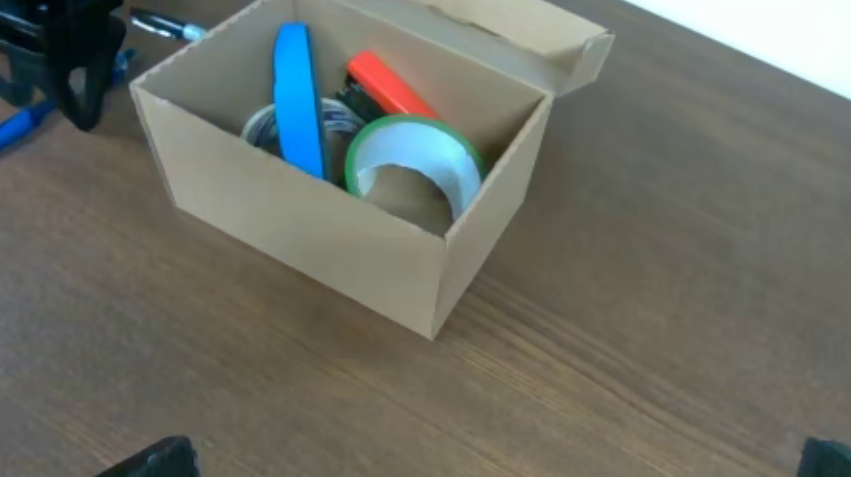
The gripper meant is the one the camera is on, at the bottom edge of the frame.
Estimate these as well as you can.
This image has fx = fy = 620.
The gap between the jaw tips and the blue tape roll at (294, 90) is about 32 cm.
